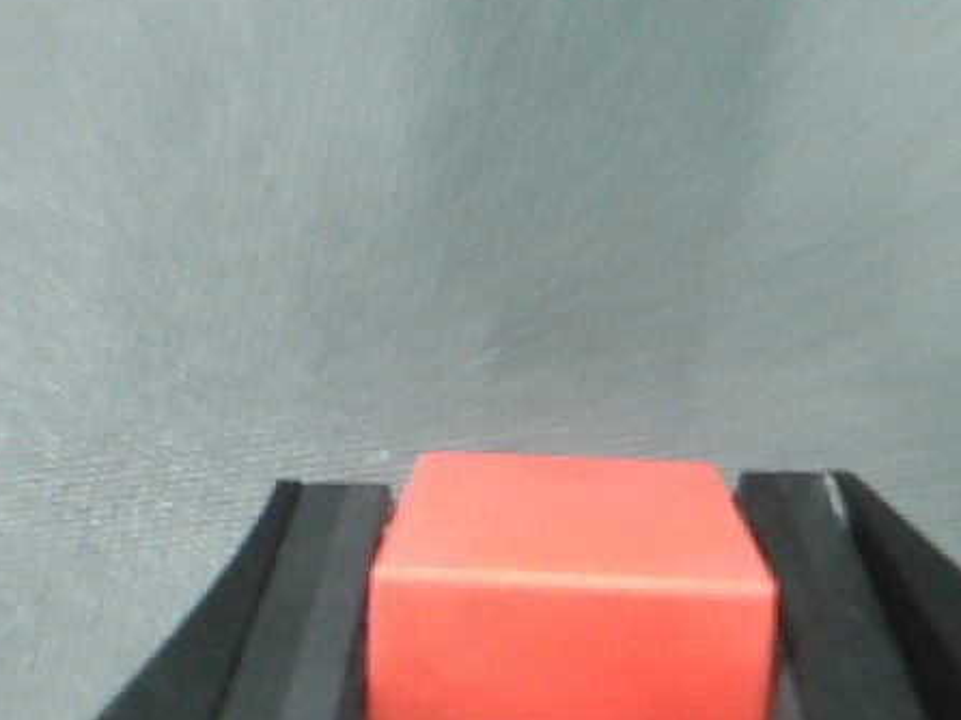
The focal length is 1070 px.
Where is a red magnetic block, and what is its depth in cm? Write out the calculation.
Position in the image: (574, 608)
Opposite edges: (369, 632), (774, 632)
Span in pixels = 774 - 369 = 405 px
Physical span ≈ 3.4 cm
Distance = focal length × physical span / span in pixels = 1070 × 3.4 / 405 = 9.0 cm
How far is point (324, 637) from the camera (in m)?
0.085
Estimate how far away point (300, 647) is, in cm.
8.4
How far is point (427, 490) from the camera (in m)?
0.107
